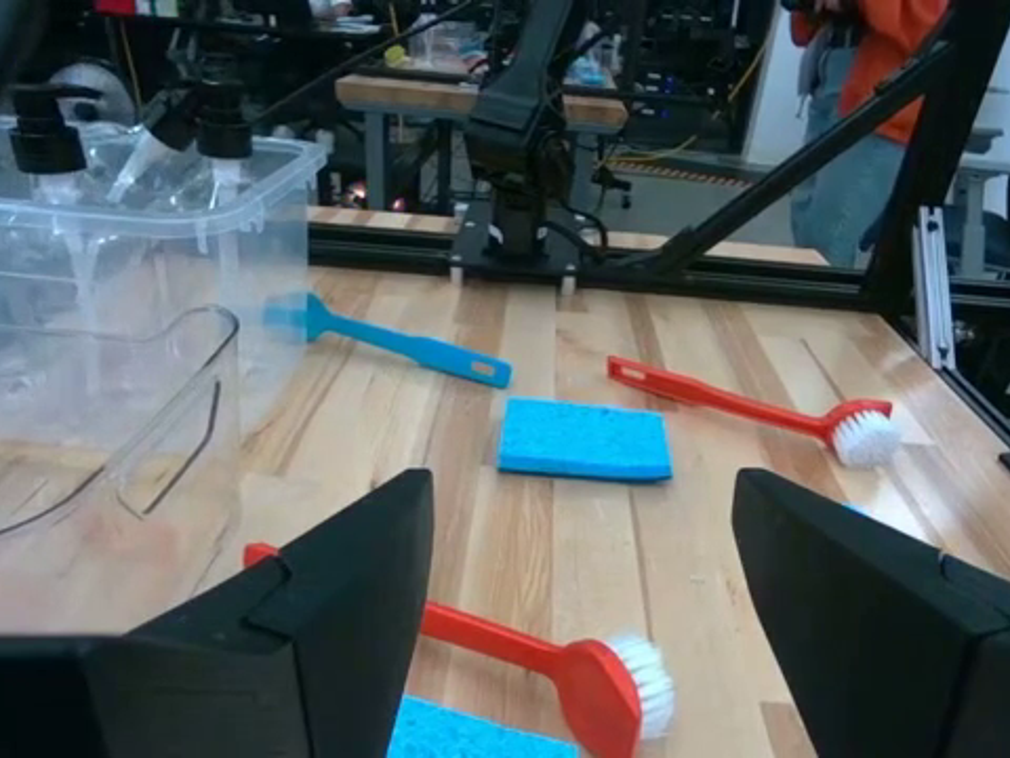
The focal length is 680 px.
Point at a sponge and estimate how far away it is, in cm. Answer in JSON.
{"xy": [567, 439], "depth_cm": 41.0}
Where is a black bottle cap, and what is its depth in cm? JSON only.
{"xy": [47, 144], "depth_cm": 30.4}
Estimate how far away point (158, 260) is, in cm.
31.3
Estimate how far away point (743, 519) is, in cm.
10.4
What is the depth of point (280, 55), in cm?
340.4
